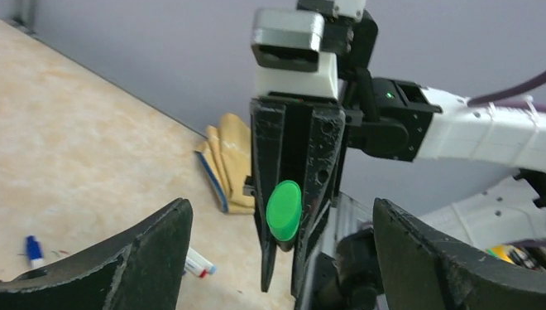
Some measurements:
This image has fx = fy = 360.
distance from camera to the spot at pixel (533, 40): 58.0 centimeters
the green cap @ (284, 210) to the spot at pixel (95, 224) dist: 38.5 centimeters
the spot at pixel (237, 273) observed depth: 52.3 centimeters
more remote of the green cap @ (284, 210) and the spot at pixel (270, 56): the spot at pixel (270, 56)
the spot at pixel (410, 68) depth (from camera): 64.7 centimeters
